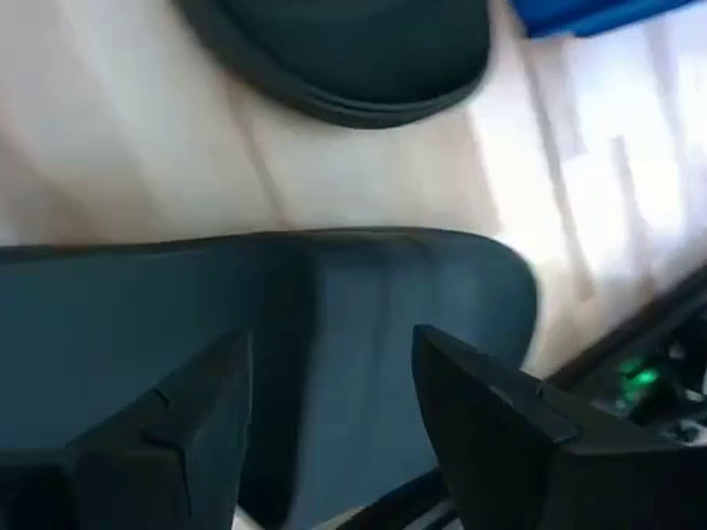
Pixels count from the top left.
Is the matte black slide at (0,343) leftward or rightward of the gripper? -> left
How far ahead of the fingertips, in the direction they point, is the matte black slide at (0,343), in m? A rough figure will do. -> 0.02m
